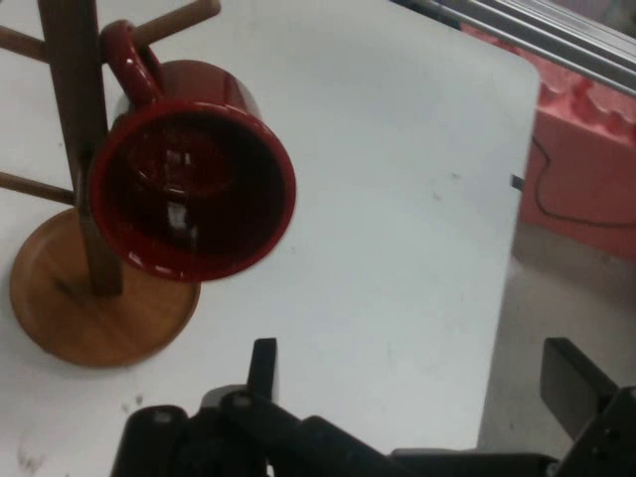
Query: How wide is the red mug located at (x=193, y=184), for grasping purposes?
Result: Approx. 3.4 inches.
